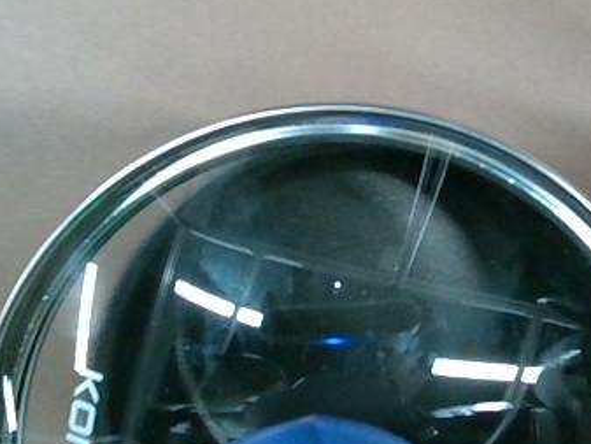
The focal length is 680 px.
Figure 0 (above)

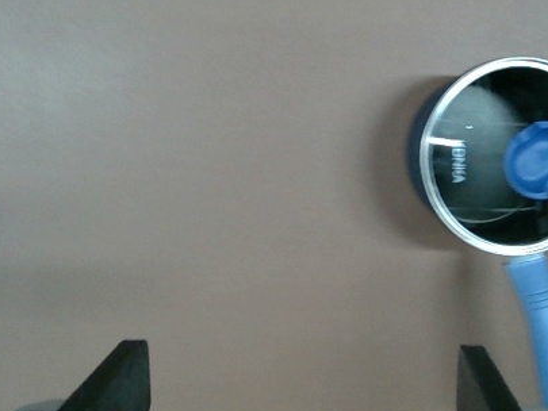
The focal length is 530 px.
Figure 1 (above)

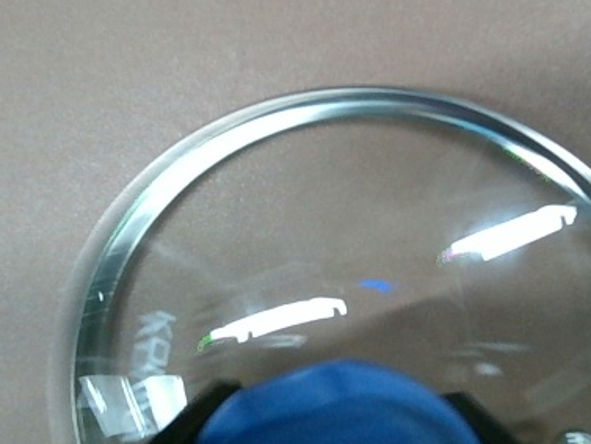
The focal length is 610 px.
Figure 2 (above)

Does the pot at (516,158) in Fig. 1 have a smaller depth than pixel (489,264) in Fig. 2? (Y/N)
N
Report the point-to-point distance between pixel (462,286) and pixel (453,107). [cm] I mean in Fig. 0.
8.4
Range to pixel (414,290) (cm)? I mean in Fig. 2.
17.1
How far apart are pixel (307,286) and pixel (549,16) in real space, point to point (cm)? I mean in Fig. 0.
15.4
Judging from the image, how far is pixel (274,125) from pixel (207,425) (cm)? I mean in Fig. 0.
9.4
